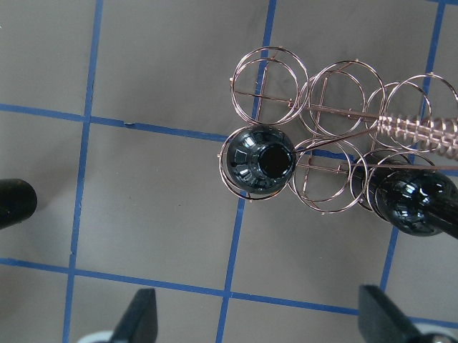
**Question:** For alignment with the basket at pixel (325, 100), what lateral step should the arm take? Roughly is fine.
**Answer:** 13 centimetres to the right.

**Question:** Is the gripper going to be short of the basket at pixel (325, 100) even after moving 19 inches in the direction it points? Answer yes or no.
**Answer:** No.

